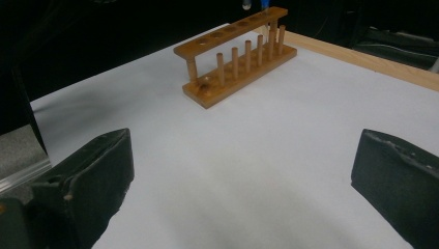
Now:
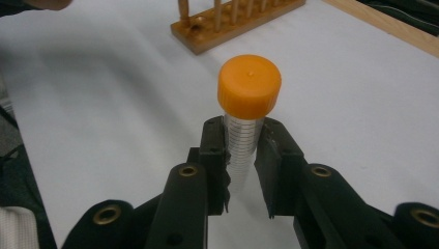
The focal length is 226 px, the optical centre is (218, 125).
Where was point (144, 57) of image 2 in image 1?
[161, 115]
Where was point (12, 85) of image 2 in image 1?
[53, 150]
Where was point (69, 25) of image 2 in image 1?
[98, 95]
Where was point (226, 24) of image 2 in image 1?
[229, 80]
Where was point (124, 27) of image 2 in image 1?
[143, 92]
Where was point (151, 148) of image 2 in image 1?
[173, 195]
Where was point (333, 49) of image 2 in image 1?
[327, 90]
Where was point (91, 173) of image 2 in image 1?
[121, 222]
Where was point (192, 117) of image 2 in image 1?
[207, 163]
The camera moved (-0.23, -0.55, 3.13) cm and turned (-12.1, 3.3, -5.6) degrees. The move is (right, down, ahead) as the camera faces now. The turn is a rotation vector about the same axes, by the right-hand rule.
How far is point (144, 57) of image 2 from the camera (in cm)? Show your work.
Same point in image 1: (161, 115)
Lens distortion: small
With the camera's turn undone = (161, 115) rotated by (12.1, -3.3, 5.6) degrees = (148, 59)
Shift in x = 148 - 144 = 4 px, too small to triangulate
Depth by eye ≈ 31.1 cm
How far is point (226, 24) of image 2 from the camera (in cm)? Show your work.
Same point in image 1: (229, 80)
Lens distortion: small
With the camera's turn undone = (229, 80) rotated by (12.1, -3.3, 5.6) degrees = (223, 28)
Shift in y = 28 - 24 = 4 px, too small to triangulate
Depth by eye ≈ 33.5 cm
